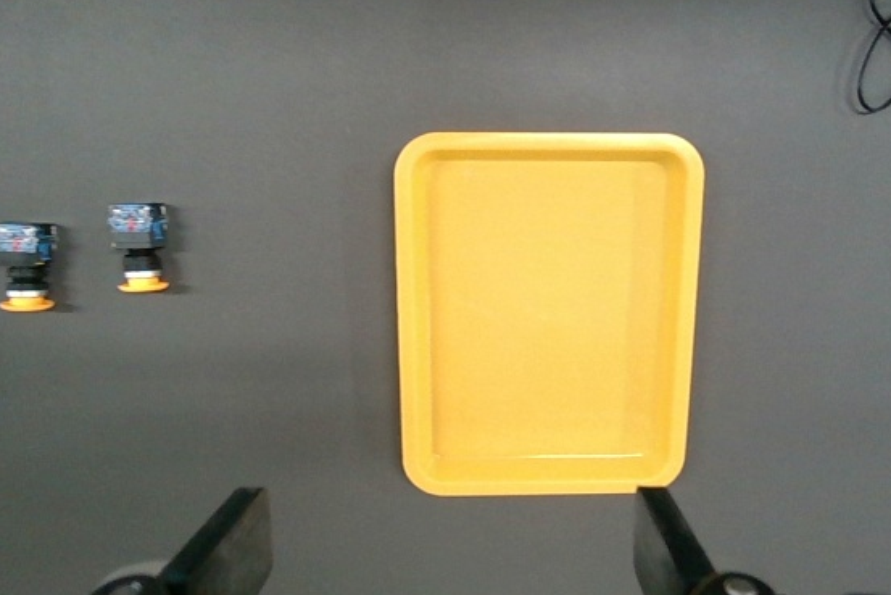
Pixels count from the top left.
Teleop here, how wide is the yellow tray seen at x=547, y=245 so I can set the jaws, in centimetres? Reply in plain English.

Roughly 26.7 cm.

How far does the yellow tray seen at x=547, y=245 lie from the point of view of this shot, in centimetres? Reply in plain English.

The camera is 57.5 cm from the yellow tray seen at x=547, y=245.

